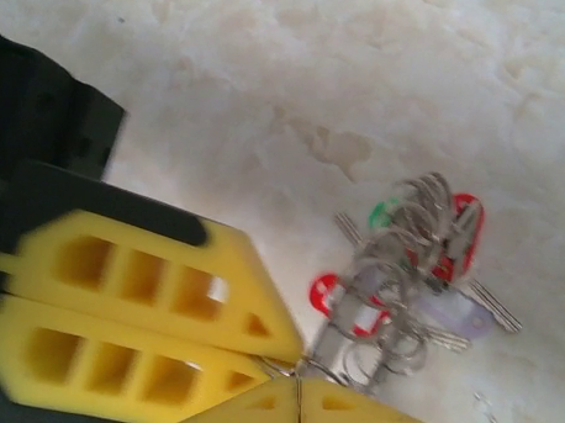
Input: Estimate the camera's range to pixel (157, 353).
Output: 10 cm.
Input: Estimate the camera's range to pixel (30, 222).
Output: 9 cm.
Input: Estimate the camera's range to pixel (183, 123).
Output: 35 cm.
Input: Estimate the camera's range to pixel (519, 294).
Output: 23 cm.
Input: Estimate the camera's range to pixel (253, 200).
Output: 30 cm.
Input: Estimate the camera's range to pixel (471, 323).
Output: 24 cm.
